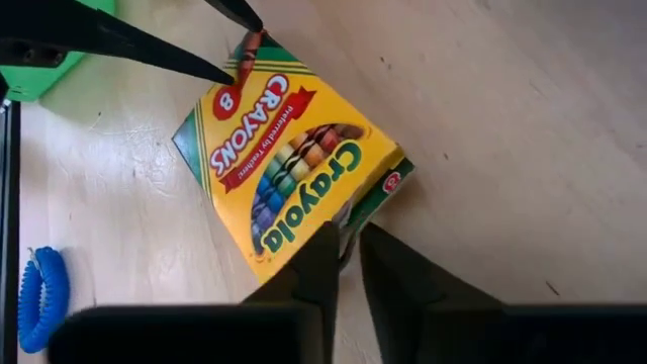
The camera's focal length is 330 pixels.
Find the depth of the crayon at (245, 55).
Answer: Depth: 0.146 meters.
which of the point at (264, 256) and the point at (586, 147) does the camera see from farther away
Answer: The point at (264, 256) is the more distant one.
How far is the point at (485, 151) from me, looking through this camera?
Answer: Depth: 0.103 meters.
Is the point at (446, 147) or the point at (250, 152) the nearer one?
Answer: The point at (446, 147), I think.
